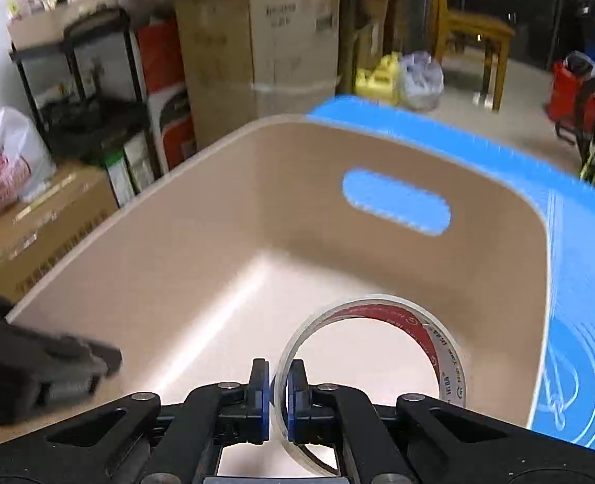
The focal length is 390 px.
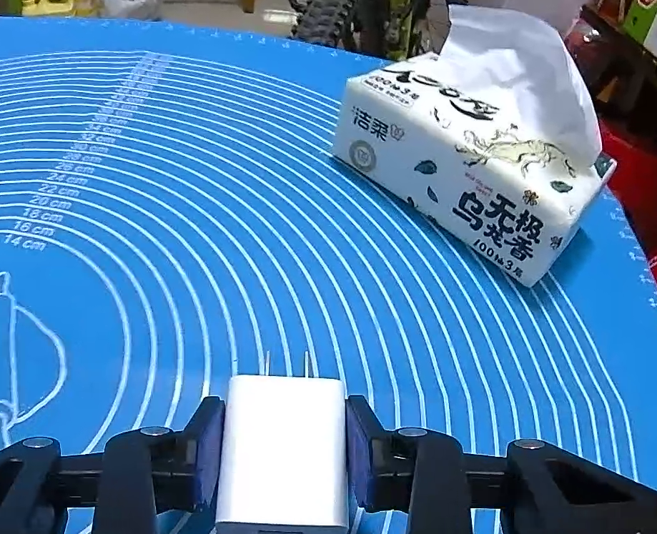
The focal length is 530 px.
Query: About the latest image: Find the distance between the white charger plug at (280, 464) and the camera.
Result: around 0.120 meters
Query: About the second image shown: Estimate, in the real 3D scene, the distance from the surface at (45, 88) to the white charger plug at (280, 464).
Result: around 0.303 meters
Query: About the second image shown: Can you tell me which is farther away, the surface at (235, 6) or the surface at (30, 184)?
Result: the surface at (235, 6)
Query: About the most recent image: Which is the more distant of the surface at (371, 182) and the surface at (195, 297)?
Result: the surface at (371, 182)
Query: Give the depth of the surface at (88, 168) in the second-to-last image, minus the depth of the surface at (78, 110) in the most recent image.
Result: 0.586 meters
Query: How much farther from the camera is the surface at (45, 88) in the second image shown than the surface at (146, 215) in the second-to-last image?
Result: 0.104 meters
